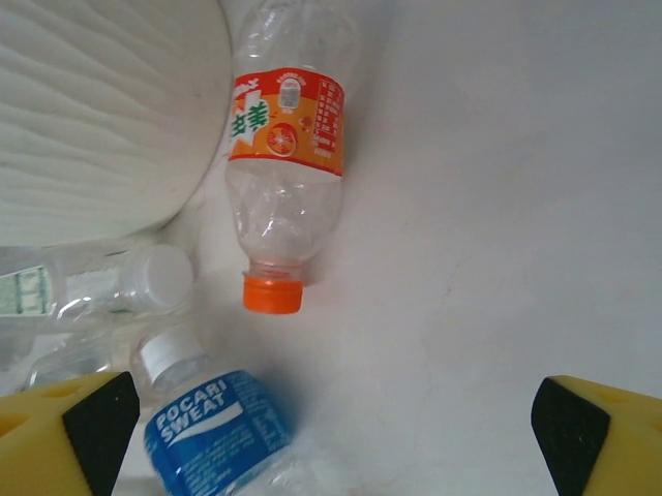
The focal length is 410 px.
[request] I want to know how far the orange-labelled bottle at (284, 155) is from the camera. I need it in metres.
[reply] Roughly 0.18 metres.
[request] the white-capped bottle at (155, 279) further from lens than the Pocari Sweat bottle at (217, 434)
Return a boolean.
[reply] True
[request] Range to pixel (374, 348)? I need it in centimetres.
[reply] Roughly 21 centimetres.
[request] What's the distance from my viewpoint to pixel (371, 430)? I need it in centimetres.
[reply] Roughly 21 centimetres.
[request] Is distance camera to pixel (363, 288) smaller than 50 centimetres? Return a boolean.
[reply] True
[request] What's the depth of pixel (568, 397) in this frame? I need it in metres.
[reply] Roughly 0.08 metres.
